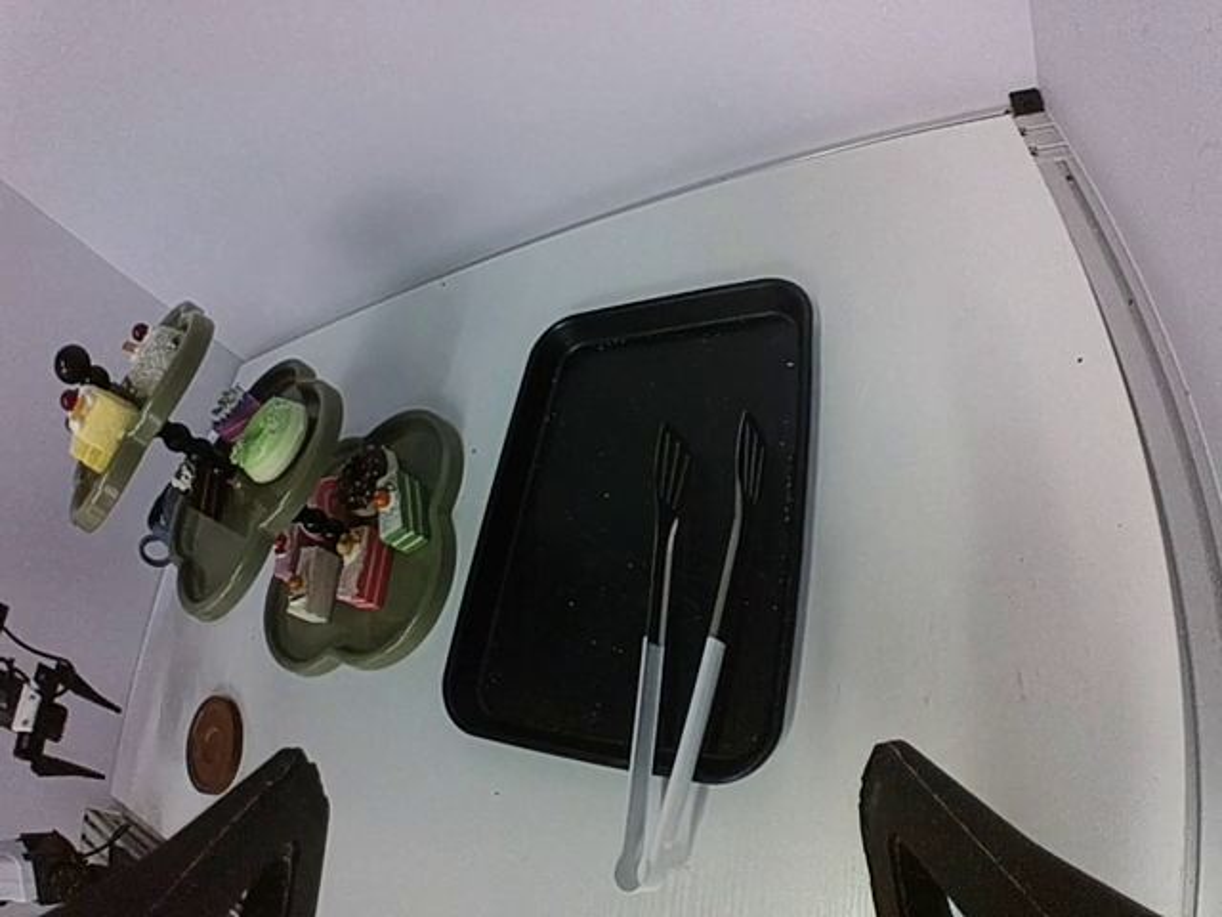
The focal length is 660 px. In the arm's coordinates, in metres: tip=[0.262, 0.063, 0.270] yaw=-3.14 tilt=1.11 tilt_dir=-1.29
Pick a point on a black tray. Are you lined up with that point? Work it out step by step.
Black tray: pixel (545, 650)
Going straight down, the gripper lands at: (849, 802)
Offset right in the picture ≈ -0.192 m
Offset up in the picture ≈ 0.121 m
Picture right, in the arm's axes = (cos(yaw), sin(yaw)) = (cos(-3.14), sin(-3.14)) = (-1.000, -0.002)
Picture up, in the arm's axes = (-sin(yaw), cos(yaw)) = (0.002, -1.000)
Move = offset right × picture right + offset up × picture up = -0.192 × (-1.000, -0.002) + 0.121 × (0.002, -1.000) = (0.192, -0.121) m
Goal = tip + move = (0.262, 0.063) + (0.192, -0.121) = (0.454, -0.058) m
Distance to move = √(0.192² + (-0.121)²) = 0.227 m
Lined up (within 0.02 m)? 0.227 ≥ 0.02, so no
